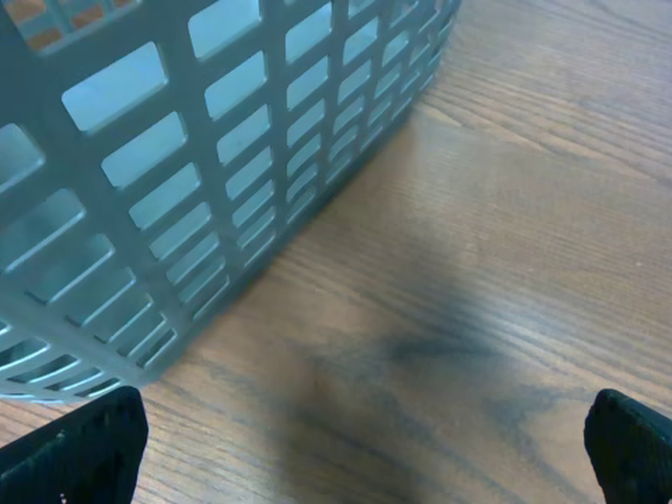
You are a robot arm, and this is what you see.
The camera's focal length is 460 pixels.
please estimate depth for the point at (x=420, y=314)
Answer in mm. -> The point at (x=420, y=314) sits about 277 millimetres away.
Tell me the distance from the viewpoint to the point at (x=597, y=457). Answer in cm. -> Its depth is about 8.8 centimetres.
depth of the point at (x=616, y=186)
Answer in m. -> Somewhere near 0.331 metres.
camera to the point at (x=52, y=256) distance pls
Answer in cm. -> Roughly 12.7 centimetres.
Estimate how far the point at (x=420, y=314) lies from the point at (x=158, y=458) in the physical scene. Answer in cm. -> They're about 16.2 centimetres apart.
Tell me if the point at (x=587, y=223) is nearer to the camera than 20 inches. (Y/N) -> Y.
